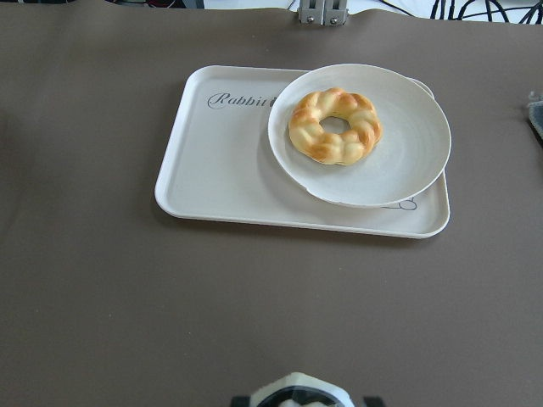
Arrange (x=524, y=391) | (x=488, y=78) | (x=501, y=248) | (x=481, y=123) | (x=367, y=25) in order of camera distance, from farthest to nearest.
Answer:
(x=367, y=25), (x=488, y=78), (x=481, y=123), (x=501, y=248), (x=524, y=391)

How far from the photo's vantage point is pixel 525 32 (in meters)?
0.550

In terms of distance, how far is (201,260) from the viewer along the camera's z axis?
1.272ft

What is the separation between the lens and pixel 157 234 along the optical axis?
40.3 centimetres

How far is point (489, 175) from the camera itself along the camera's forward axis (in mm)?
432

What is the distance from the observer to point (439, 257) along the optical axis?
1.266ft

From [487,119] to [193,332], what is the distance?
1.356 ft

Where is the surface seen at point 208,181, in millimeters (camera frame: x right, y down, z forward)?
(-71, -23, 433)

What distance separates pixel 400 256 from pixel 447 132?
0.496 ft

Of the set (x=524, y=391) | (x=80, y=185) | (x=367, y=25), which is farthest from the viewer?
(x=367, y=25)

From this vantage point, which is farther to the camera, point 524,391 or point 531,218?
point 531,218

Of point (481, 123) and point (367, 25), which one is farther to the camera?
point (367, 25)

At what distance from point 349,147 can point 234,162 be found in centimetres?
12.9

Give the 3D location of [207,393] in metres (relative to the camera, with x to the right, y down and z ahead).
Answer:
(-0.055, 0.161, 0.329)

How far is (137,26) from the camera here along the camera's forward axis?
0.567 m

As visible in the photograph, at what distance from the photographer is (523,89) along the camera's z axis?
495 millimetres

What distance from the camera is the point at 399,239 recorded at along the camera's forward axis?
15.58 inches

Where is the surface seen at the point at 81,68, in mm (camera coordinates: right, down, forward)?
(-257, -180, 526)

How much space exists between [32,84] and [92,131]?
128 mm

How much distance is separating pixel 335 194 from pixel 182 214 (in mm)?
161

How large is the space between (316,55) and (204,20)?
17.7 cm

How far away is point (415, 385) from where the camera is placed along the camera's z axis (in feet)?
1.081
